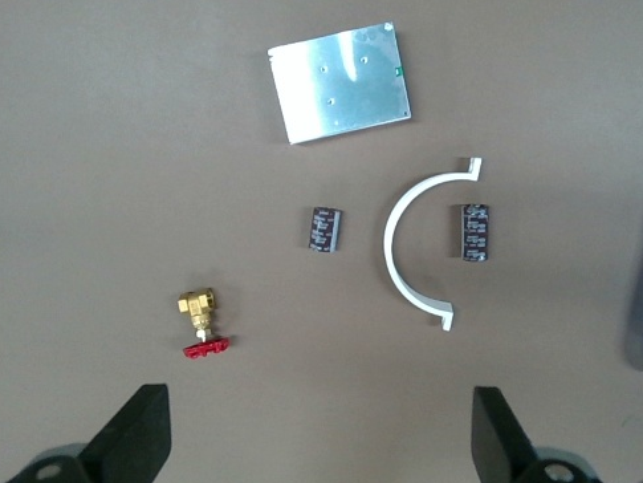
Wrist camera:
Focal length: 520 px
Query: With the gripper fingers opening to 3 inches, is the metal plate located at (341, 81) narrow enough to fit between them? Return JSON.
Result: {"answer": false}
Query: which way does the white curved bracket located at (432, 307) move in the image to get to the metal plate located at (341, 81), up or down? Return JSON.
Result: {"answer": "up"}
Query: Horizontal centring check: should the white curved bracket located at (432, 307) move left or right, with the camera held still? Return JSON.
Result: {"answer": "left"}
